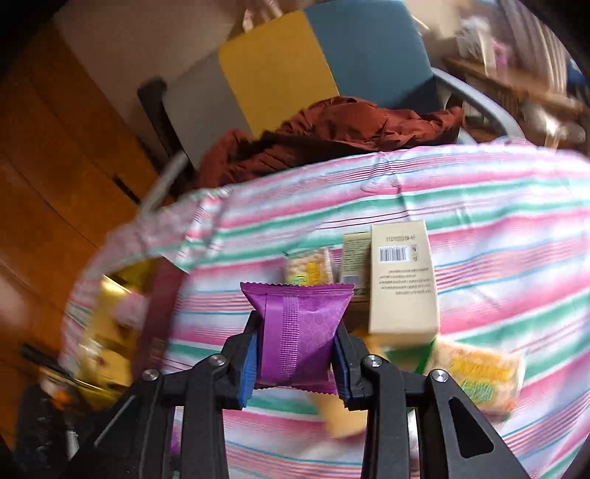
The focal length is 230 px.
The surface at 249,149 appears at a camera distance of 52.3 cm.
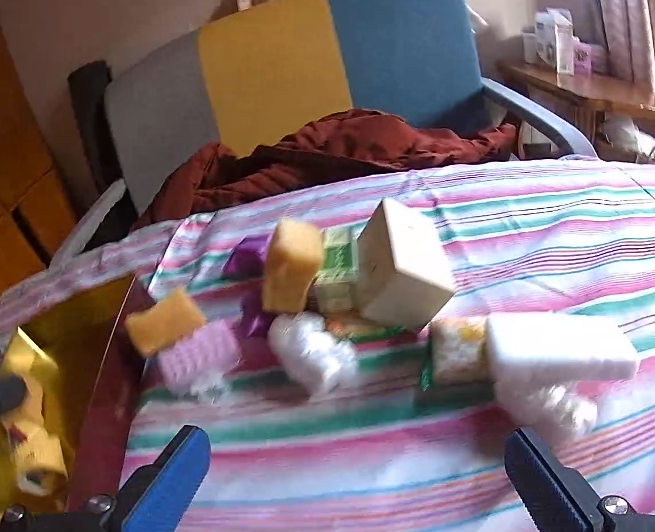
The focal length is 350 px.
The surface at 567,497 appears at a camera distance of 5.7 cm.
